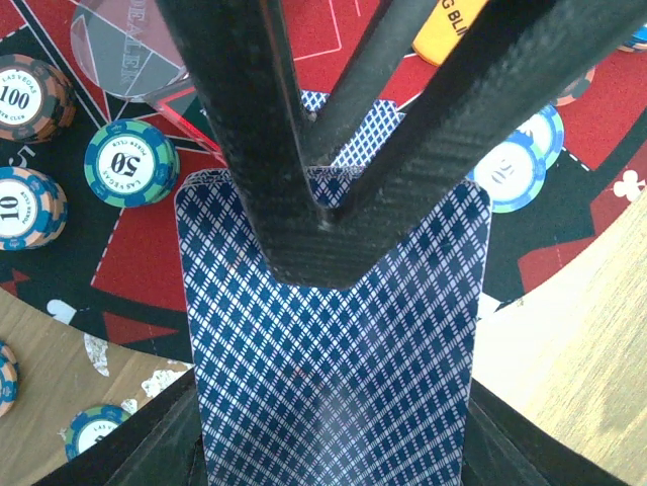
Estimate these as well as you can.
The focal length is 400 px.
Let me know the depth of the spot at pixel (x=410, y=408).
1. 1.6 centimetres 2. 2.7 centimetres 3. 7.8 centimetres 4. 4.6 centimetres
3
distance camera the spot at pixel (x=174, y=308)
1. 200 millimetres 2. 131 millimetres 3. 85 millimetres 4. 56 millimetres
1
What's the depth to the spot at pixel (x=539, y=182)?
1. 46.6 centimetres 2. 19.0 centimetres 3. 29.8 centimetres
2
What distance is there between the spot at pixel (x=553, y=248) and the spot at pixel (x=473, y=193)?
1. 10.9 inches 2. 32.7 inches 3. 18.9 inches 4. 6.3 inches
4
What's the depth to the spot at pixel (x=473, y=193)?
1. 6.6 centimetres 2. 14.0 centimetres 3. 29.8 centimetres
1
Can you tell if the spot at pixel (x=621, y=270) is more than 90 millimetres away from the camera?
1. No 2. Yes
2
